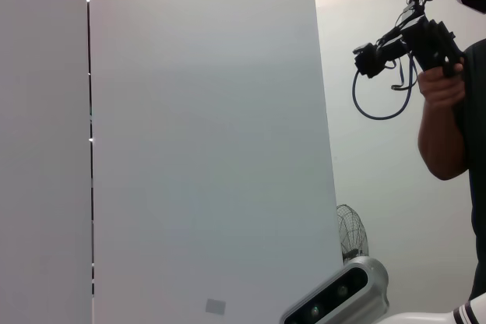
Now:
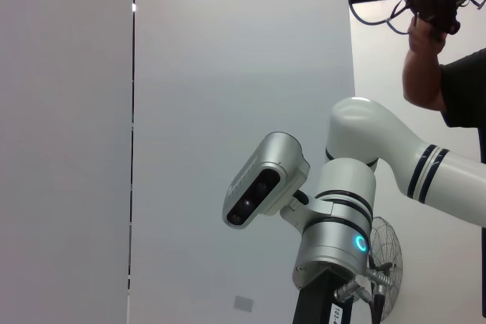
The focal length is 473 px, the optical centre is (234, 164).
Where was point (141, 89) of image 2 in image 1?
[98, 83]
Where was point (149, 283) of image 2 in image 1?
[114, 289]
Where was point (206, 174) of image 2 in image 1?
[172, 172]
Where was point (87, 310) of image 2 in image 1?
[47, 323]
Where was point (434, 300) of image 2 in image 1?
[400, 284]
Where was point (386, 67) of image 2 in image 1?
[348, 55]
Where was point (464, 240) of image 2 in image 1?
[427, 224]
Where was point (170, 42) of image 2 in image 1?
[129, 32]
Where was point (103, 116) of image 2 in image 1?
[57, 113]
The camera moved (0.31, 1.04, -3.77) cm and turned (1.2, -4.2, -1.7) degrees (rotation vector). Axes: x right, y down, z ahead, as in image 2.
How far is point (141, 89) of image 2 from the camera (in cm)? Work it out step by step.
Match in image 1: (98, 83)
Lens distortion: small
With the camera's turn undone = (98, 83) rotated by (-1.2, 4.2, 1.7) degrees = (137, 91)
Disparity in x = 137 - 141 = -4 px, too small to triangulate
Estimated depth: about 93.3 cm
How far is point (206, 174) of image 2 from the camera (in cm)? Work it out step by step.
Match in image 1: (172, 172)
Lens distortion: small
With the camera's turn undone = (172, 172) rotated by (-1.2, 4.2, 1.7) degrees = (207, 181)
Disparity in y = 181 - 174 = 7 px, too small to triangulate
Estimated depth: about 86.1 cm
